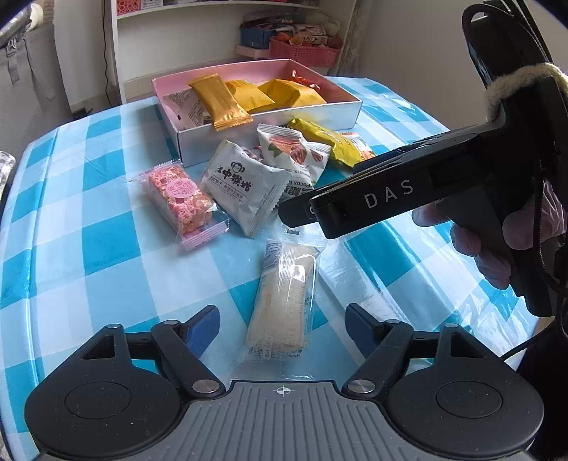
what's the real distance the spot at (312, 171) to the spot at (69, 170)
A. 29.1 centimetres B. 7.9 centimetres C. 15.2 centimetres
A
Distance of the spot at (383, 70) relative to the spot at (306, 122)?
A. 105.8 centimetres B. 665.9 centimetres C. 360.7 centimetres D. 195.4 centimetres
A
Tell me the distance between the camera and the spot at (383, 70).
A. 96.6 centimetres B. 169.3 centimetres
A
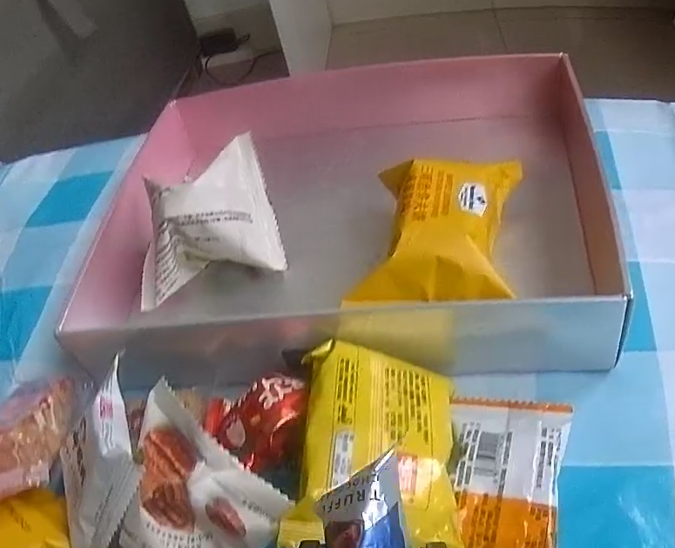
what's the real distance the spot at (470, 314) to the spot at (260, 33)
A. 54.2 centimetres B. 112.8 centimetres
B
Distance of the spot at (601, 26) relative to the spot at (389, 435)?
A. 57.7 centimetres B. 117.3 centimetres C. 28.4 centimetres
B
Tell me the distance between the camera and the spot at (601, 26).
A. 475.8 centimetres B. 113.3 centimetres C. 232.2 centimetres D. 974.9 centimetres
B
